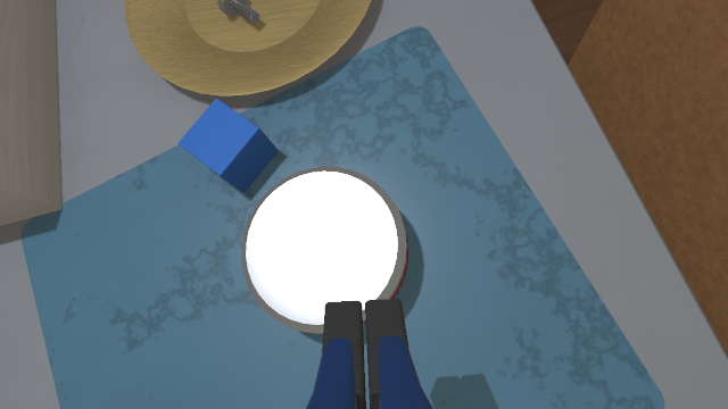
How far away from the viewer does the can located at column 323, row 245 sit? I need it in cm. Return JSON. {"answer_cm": 21.9}
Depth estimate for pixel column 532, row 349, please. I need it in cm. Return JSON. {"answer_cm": 22.6}
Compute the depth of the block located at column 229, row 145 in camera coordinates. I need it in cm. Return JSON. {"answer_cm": 24.2}
